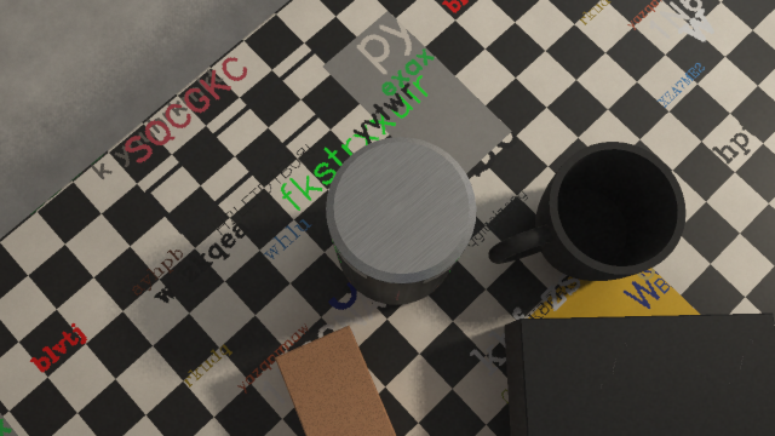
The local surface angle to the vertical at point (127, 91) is 90°.
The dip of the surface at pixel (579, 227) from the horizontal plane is 0°.
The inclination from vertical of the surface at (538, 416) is 90°.
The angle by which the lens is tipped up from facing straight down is 13°.
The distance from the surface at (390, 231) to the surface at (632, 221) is 18.5 centimetres.
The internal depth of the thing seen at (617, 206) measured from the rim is 6.4 centimetres.
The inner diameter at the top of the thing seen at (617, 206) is 6.6 centimetres.
